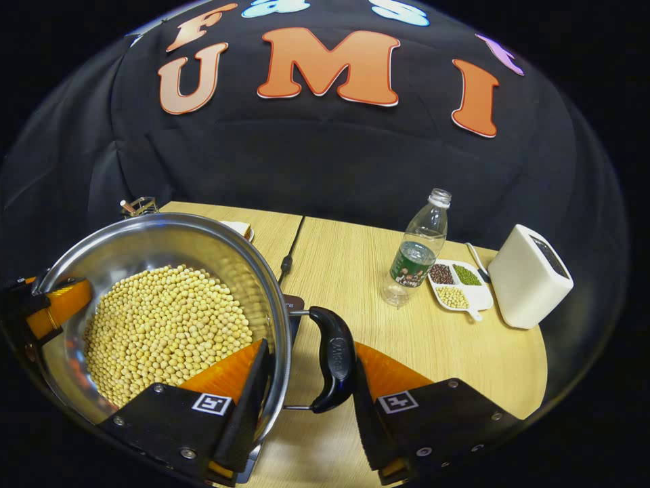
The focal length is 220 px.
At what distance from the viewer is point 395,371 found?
88 millimetres

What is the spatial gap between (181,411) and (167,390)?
0.015m

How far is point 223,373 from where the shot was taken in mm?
81

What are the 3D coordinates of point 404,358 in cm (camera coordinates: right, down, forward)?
(11.7, 17.4, 25.7)

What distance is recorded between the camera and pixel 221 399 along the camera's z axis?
56 mm

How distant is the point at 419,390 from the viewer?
63 millimetres

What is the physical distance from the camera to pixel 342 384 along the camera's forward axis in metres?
0.093

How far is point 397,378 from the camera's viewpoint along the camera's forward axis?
8.1 centimetres

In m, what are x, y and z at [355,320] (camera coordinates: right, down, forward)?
(0.048, 0.125, 0.310)

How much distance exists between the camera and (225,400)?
5.6 centimetres

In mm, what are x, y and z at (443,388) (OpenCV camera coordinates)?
(51, 62, 61)

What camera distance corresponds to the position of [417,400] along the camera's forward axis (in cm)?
5.8

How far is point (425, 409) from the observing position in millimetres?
51
